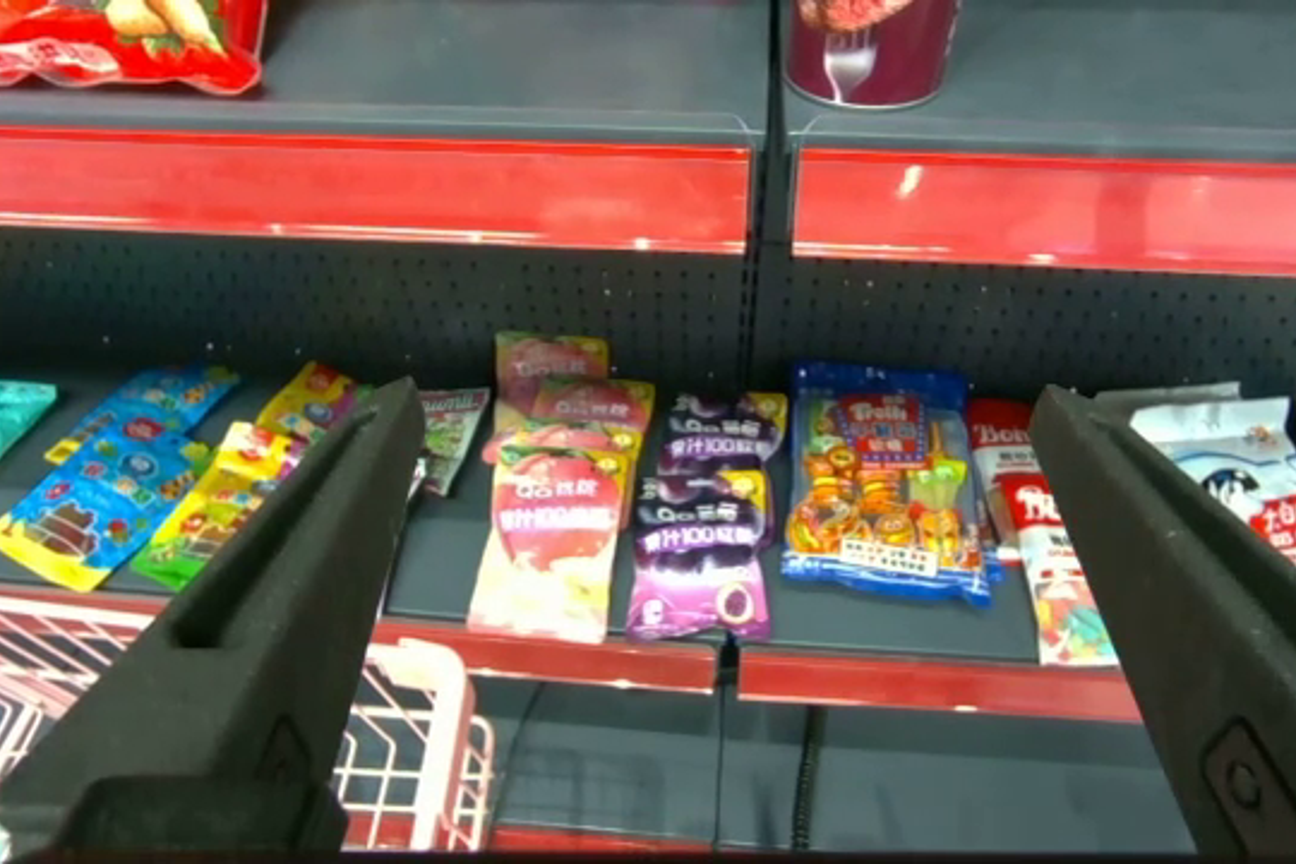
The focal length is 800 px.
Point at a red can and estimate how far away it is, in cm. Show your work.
Location: (870, 46)
Edges: (788, 54), (946, 54)
Size in pixels = 946 - 788 = 158 px
Real size ~ 6.7 cm
Distance = focal length * real size / size in pixels = 800 * 6.7 / 158 = 33.9 cm
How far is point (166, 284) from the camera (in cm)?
79.4
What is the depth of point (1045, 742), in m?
0.976
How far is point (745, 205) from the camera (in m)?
0.345
